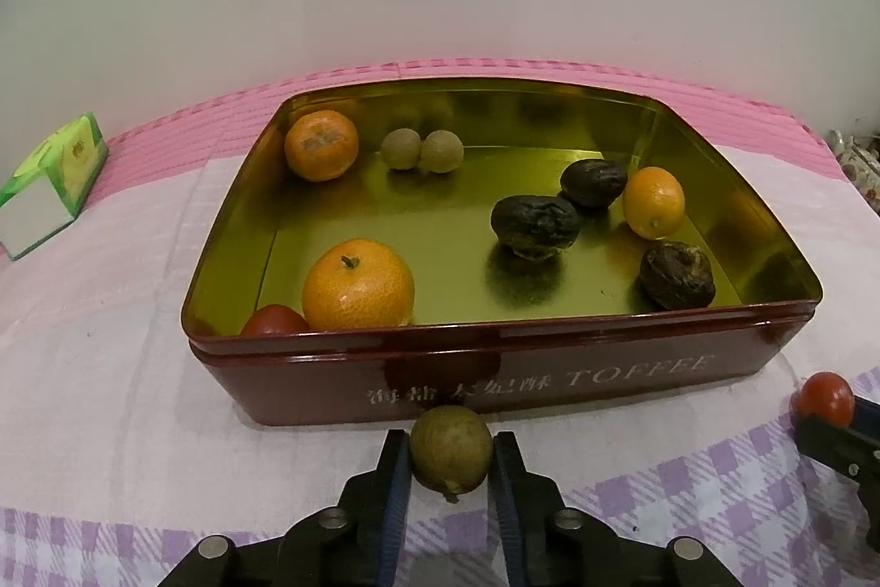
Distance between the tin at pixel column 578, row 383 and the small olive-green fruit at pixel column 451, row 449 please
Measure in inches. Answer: 1.8 inches.
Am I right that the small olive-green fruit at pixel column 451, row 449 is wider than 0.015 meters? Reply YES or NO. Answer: YES.
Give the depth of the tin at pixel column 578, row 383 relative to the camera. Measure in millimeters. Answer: 124 millimeters.
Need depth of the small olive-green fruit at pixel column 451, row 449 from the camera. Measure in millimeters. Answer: 109 millimeters.
